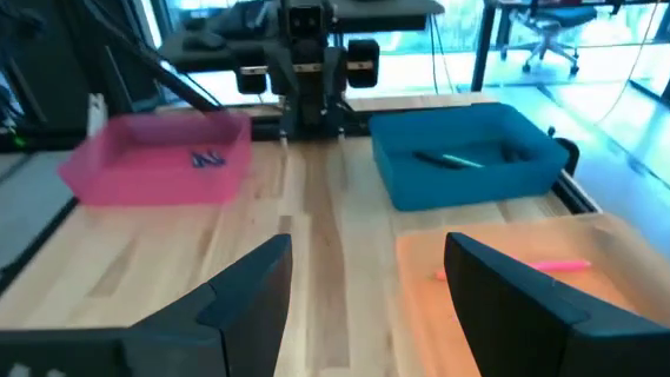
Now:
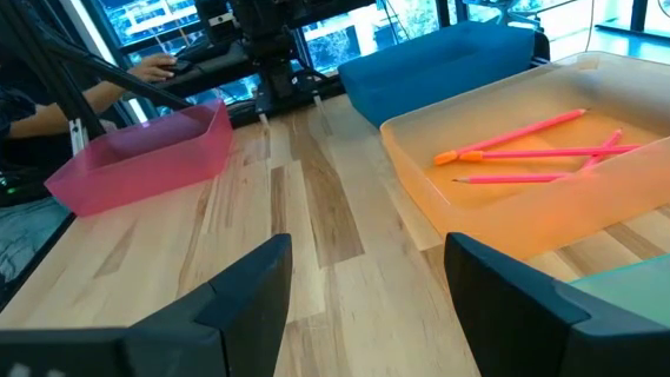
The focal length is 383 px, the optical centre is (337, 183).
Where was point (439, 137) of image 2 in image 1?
hidden
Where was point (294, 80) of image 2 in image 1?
[324, 111]
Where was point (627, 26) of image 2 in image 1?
[659, 91]
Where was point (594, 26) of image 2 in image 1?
[628, 81]
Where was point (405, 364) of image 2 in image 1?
out of view
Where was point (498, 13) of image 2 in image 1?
[540, 39]
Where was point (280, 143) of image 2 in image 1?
[295, 181]
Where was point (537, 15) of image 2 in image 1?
[577, 52]
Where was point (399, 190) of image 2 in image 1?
[397, 296]
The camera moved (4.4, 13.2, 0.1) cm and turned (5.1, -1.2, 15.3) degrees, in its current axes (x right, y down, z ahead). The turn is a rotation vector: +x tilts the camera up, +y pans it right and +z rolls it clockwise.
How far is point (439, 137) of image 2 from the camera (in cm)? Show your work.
In image 1: hidden, so can't triangulate
Depth ≈ 42.4 cm
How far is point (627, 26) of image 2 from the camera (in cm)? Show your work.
In image 1: (659, 91)
Lens distortion: small
Corrected for the turn = (659, 91) rotated by (-5.1, 1.2, -15.3) degrees = (633, 43)
Parallax in y = 43 - 26 = 17 px
Pixels from centre = 43 - 183 = -140 px
Depth = (focal length × move down - pixels from centre × move ahead) / parallax = (383 × 13.2 - (-140) × 0.1) / 17 = (5055.6 - (-14)) / 17 = 5069.6 / 17 = 298.2 cm
